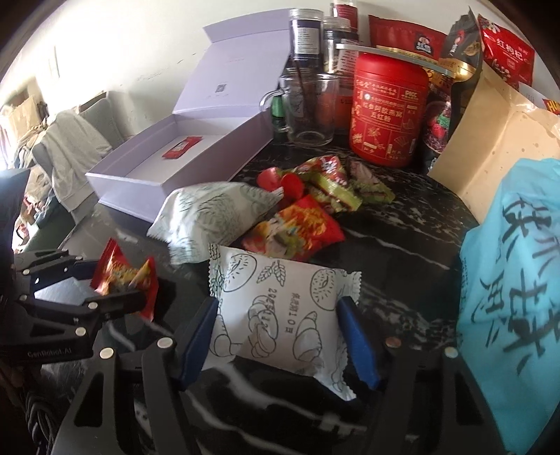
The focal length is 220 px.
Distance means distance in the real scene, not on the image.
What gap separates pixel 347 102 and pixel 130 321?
406mm

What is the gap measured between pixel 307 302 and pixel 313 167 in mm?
120

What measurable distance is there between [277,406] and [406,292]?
0.127 meters

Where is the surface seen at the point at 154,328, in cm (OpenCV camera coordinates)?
(-9.7, 6.8, 14.0)

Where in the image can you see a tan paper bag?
(490, 140)

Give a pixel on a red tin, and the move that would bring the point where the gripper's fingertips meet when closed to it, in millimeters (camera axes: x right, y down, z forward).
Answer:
(389, 108), offset (131, -196, 66)

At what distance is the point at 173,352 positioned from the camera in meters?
0.068

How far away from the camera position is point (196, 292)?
160 mm

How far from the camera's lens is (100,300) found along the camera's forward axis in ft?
0.352

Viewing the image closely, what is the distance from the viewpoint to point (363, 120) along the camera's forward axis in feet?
0.758

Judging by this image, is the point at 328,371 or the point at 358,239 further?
the point at 358,239

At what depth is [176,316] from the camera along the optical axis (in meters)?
0.147

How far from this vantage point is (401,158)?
24.2 centimetres

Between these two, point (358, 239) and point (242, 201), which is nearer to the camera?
point (242, 201)

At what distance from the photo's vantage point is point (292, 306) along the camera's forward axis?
10.5cm

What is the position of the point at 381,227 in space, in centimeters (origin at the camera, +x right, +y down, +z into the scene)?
(10.0, -1.4, 19.2)

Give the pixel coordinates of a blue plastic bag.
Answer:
[518,280]

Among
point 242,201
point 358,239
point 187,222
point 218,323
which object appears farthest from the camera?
point 358,239

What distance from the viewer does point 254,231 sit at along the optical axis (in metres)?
0.163

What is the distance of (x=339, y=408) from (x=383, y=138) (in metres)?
0.285

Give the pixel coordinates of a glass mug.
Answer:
[308,108]
